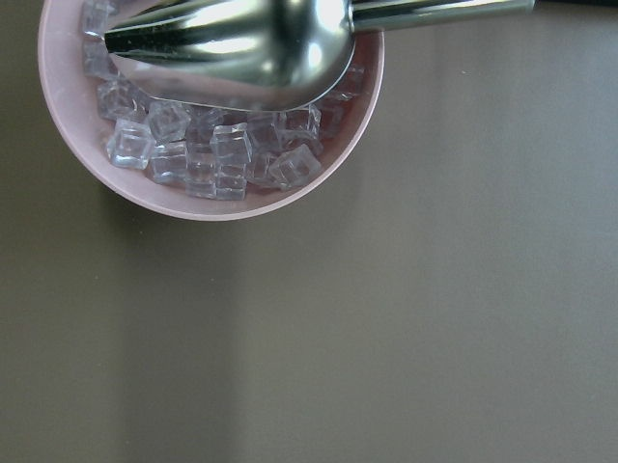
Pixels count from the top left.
Where in the image can you see the pink ice bowl?
column 230, row 215

